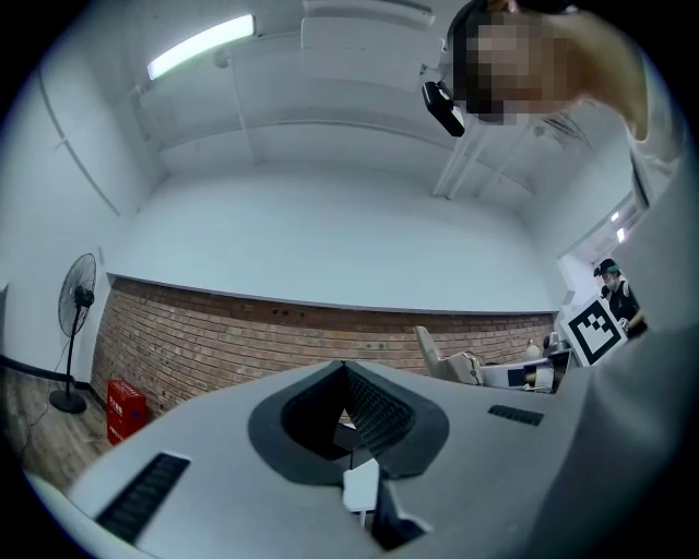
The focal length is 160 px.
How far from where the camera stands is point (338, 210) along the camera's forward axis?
143.4 centimetres

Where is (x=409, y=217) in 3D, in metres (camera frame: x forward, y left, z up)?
(1.514, -0.585, 0.608)

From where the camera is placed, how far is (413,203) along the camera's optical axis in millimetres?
1632

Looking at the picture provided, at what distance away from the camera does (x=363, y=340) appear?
1088 millimetres

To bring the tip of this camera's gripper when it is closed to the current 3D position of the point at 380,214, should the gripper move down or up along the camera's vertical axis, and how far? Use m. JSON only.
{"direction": "up", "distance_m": 0.666}

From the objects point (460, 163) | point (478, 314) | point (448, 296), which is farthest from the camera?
point (460, 163)

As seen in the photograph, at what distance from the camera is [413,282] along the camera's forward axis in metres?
1.19

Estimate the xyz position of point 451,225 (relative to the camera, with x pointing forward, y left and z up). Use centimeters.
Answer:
(157.2, -110.5, 58.6)

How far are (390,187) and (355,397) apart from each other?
2041 mm

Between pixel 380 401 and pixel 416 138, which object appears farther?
pixel 416 138

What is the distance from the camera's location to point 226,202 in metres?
1.37

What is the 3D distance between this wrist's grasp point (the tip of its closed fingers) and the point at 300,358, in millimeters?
1043

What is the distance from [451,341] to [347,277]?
0.97 metres

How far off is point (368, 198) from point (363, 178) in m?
0.38

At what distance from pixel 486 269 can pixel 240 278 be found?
216.1 cm

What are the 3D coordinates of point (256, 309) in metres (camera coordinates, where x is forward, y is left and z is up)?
(1.097, 0.680, -0.220)

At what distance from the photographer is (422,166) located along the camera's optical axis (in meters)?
1.78

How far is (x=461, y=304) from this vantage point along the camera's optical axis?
1.15 metres

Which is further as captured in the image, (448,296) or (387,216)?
(387,216)

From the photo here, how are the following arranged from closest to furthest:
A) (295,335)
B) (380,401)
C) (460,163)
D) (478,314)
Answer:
(380,401), (295,335), (478,314), (460,163)

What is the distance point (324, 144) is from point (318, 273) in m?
1.64

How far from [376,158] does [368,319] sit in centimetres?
189.5

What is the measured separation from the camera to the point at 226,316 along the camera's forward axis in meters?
1.04

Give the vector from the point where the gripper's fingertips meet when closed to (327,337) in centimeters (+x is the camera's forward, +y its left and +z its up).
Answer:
(95.8, 15.9, -34.2)

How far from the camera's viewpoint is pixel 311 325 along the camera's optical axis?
109.5 cm

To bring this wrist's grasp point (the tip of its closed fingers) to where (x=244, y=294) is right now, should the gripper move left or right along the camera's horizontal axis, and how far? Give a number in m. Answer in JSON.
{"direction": "left", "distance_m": 0.716}

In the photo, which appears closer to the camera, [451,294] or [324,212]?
[451,294]
